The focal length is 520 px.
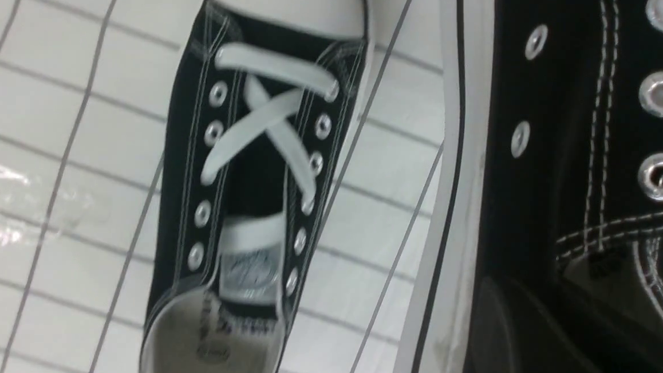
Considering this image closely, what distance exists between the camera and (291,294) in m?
0.213

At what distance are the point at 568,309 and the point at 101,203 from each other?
0.833 feet

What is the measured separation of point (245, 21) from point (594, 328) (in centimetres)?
18.5

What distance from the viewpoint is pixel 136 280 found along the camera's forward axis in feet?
0.963

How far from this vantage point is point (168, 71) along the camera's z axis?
279mm

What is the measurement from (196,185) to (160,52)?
0.097m

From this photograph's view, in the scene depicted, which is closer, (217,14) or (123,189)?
(217,14)

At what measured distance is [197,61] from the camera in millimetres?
231

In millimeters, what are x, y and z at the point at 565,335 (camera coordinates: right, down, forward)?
(42, 27, 94)

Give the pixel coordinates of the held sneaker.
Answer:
[552, 149]

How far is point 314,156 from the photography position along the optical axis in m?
0.223

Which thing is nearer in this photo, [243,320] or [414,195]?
[243,320]

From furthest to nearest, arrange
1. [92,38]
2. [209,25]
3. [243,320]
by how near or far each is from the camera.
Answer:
[92,38]
[209,25]
[243,320]

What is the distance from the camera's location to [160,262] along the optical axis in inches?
9.08

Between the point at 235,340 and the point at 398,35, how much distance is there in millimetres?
188

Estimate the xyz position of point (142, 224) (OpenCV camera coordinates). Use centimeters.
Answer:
(-10.6, 2.1, 28.9)

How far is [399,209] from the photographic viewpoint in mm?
298

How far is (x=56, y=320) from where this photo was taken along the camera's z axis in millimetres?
294
